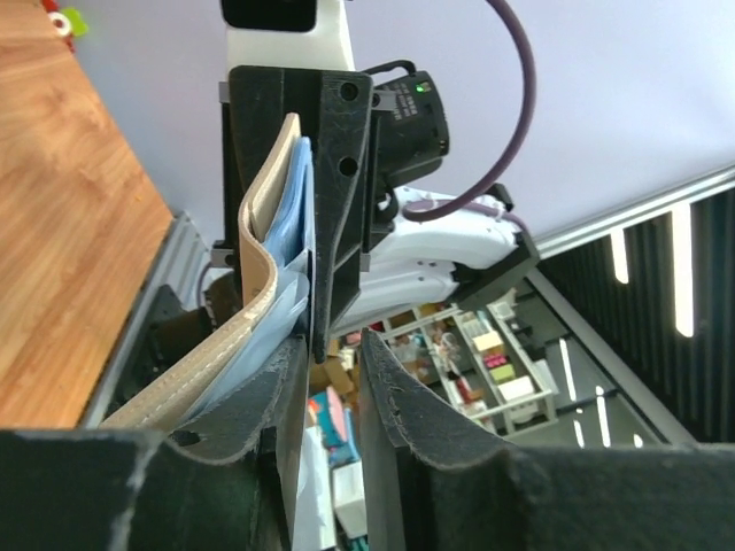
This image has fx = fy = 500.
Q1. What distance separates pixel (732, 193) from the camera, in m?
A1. 2.825

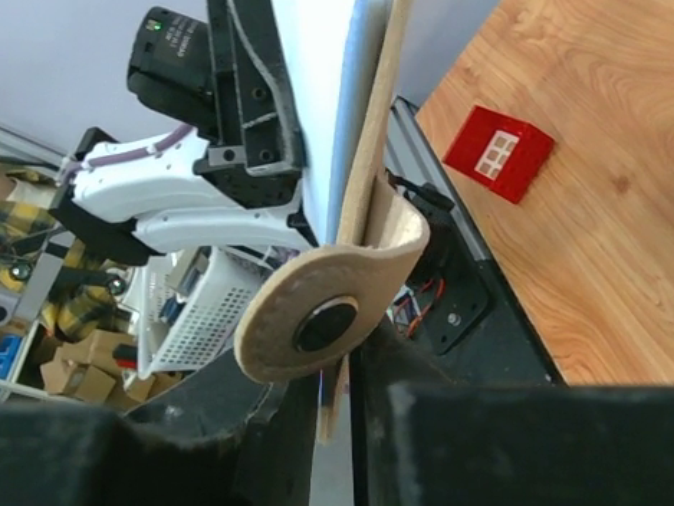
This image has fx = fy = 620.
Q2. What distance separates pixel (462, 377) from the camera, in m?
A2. 0.499

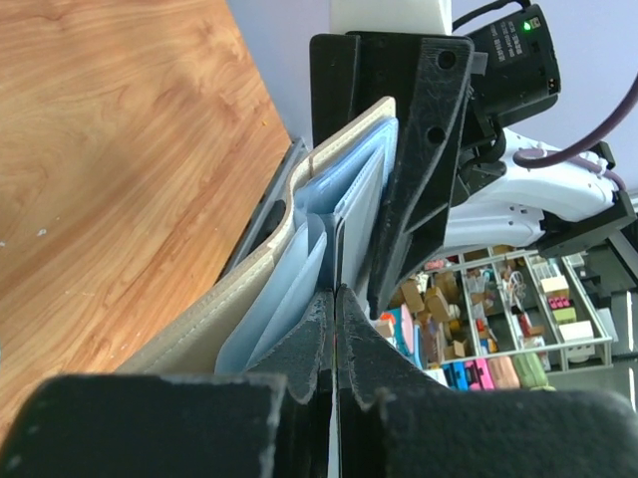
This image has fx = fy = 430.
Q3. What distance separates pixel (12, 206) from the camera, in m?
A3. 0.261

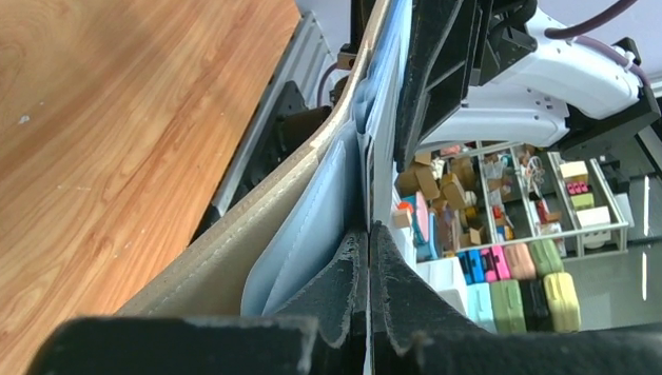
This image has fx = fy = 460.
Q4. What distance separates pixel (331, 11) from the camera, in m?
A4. 0.737

